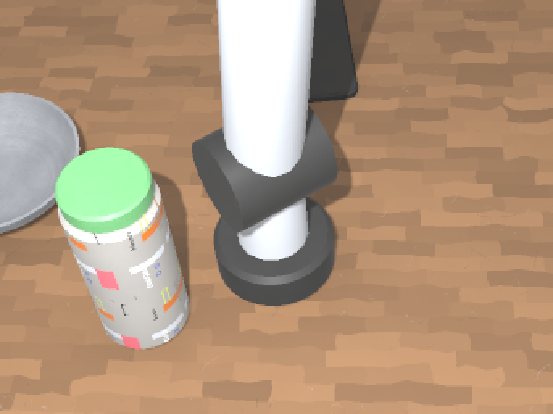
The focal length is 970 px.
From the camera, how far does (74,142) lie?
0.77 m

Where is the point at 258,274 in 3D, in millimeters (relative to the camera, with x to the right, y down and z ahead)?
(-12, 47, 672)

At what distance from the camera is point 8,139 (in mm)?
809

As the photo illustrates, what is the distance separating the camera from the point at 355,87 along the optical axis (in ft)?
2.68

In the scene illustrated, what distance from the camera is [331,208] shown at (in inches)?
29.47

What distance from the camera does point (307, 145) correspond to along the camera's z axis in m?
0.61

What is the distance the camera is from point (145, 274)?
61.3cm

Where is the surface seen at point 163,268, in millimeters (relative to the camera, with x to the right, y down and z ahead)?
(-73, 40, 624)

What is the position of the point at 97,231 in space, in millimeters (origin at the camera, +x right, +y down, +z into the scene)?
(-106, 14, 573)

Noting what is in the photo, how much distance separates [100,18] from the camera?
90.9cm

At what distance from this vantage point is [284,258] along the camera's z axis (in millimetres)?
679

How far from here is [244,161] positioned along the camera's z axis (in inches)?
23.46
